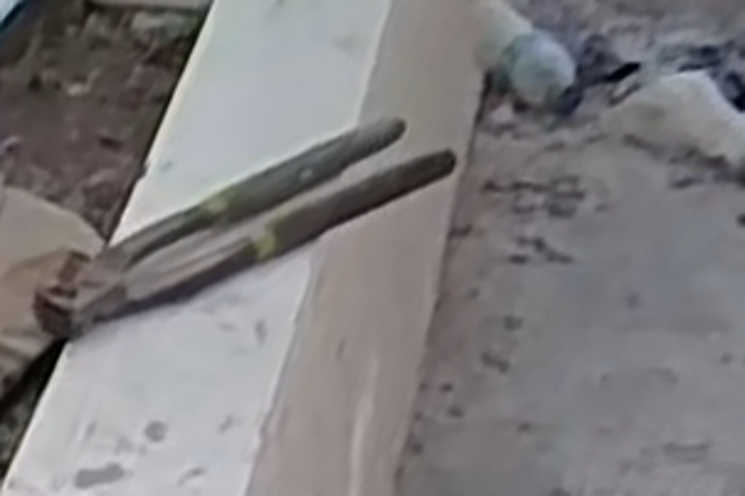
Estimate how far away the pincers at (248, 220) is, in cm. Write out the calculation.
Opposite edges: (49, 334), (448, 148)
Actual size: about 20.5 cm
Apparent size = sqrt((448 - 49)^2 + (334 - 148)^2) = 440 px
Focal length: about 1970 px
Distance = focal length * actual size / apparent size = 1970 * 20.5 / 440 = 91.8 cm
